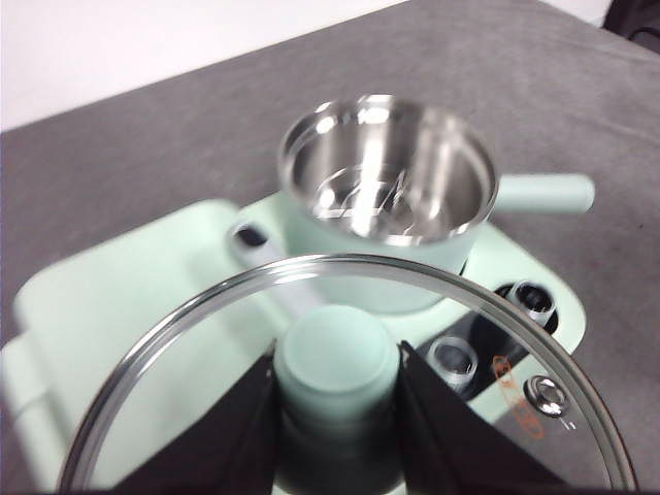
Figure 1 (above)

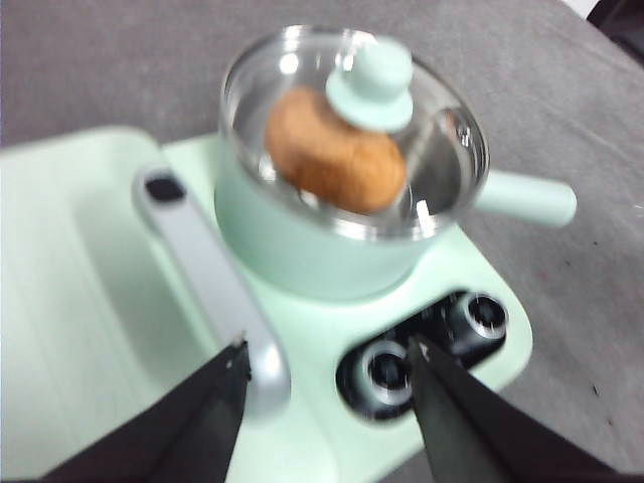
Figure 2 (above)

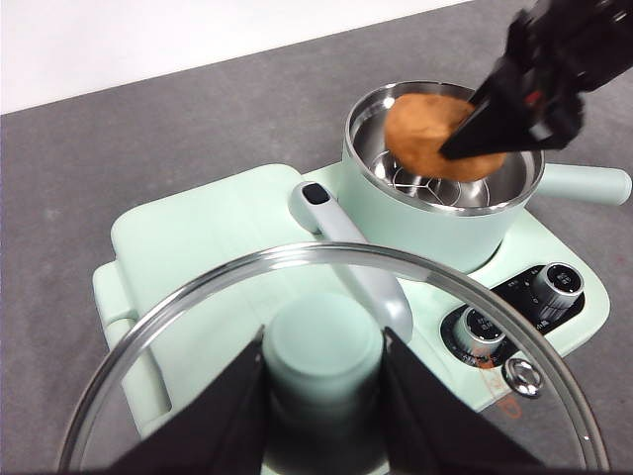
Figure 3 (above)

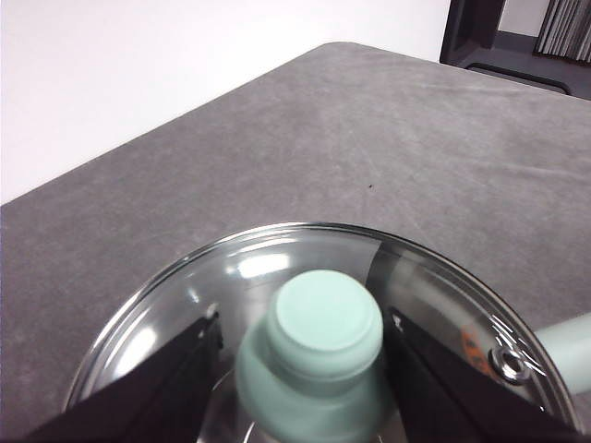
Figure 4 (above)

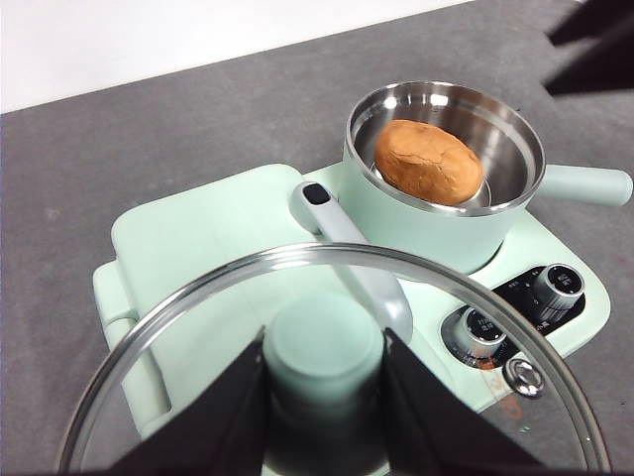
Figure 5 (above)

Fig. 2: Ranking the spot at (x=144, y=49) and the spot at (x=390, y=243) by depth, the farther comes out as the spot at (x=144, y=49).
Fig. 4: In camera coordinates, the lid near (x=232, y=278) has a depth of 18 cm.
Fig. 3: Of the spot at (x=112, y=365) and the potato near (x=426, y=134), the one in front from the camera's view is the spot at (x=112, y=365).
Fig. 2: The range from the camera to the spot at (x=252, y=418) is 21 cm.
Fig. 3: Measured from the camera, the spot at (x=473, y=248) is 35 cm away.
